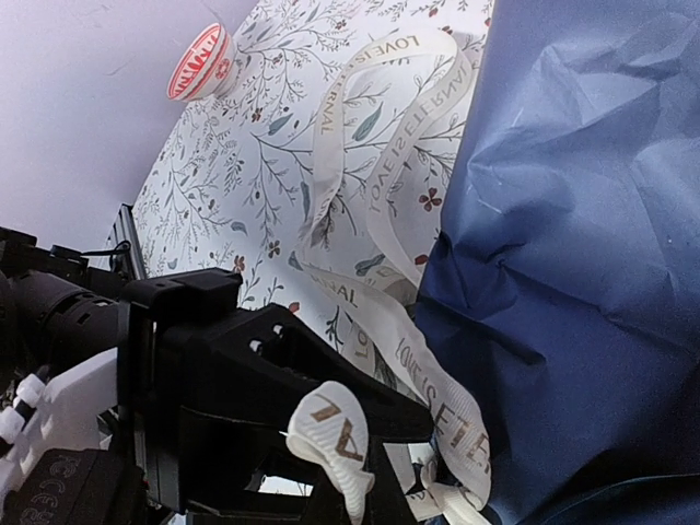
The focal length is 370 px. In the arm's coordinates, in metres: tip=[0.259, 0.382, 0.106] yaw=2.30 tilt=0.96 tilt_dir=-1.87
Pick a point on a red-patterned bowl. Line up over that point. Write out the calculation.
Red-patterned bowl: pixel (202, 71)
Going straight down, the gripper lands at: (392, 442)
Error right in the picture ≈ -0.230 m
Error up in the picture ≈ 0.345 m
Picture right, in the arm's axes = (cos(yaw), sin(yaw)) = (cos(2.30), sin(2.30)) = (-0.666, 0.746)
Picture up, in the arm's axes = (-sin(yaw), cos(yaw)) = (-0.746, -0.666)
Move = error right × picture right + error up × picture up = -0.230 × (-0.666, 0.746) + 0.345 × (-0.746, -0.666) = (-0.104, -0.401) m
New position = tip + move = (0.259, 0.382) + (-0.104, -0.401) = (0.155, -0.019) m
Distance to move = √((-0.104)² + (-0.401)²) = 0.414 m
Lined up before moving (within 0.02 m)? 0.414 ≥ 0.02, so no
